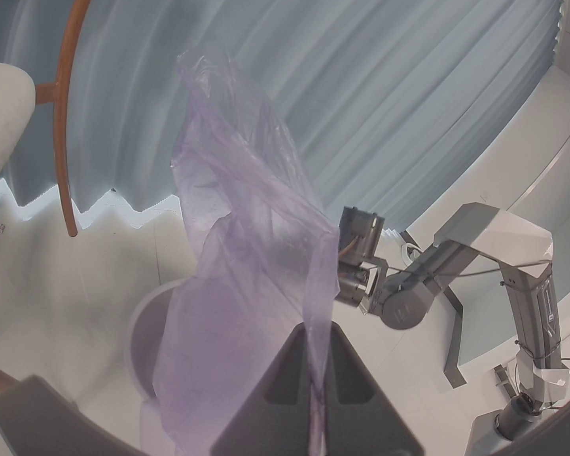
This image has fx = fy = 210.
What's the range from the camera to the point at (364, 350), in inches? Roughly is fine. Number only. 29
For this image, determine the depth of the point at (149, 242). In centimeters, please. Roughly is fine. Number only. 60
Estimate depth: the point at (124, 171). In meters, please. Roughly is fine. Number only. 0.52
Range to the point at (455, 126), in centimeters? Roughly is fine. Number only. 88
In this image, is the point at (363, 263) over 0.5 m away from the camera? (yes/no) No.
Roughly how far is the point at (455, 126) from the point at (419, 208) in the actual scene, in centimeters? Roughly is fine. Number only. 108
